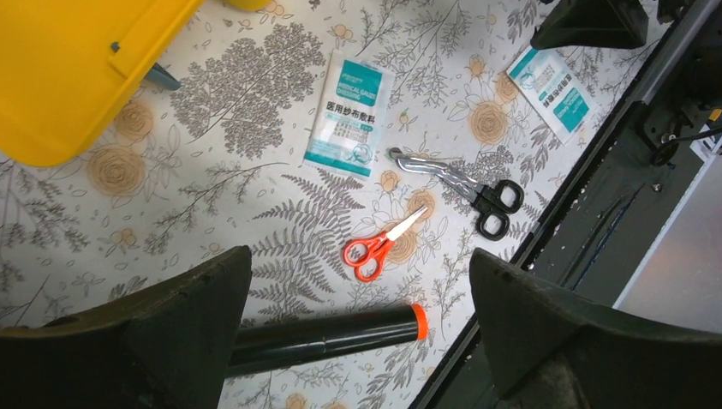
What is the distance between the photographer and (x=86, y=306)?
28.4 cm

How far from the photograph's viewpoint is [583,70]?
0.384 metres

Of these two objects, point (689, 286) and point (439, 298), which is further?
point (689, 286)

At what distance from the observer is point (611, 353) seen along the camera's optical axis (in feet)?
0.203

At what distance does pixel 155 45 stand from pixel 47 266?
20.1cm

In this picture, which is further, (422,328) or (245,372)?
(422,328)

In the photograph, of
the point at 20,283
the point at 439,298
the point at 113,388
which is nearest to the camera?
the point at 113,388

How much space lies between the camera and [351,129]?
1.060 feet

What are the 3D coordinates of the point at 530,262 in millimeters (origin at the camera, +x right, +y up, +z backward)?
(178, -61, -384)

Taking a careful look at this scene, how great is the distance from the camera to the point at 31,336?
5.3 centimetres

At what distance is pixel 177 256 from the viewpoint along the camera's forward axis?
0.298m

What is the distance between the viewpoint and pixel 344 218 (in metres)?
0.331

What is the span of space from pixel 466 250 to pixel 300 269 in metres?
0.163

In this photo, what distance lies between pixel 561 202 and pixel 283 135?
295 mm

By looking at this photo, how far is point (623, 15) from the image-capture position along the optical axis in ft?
0.754

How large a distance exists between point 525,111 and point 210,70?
0.296 m

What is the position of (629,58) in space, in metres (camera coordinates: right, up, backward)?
(0.294, 0.159, -0.398)

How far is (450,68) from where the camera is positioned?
0.346m

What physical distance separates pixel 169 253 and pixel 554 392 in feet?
0.961

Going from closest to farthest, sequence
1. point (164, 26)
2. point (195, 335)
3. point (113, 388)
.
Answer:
point (113, 388) → point (195, 335) → point (164, 26)

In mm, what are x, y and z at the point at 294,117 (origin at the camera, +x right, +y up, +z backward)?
(-57, 73, -314)

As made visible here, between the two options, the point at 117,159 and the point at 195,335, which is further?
the point at 117,159

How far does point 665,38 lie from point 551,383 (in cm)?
49.6
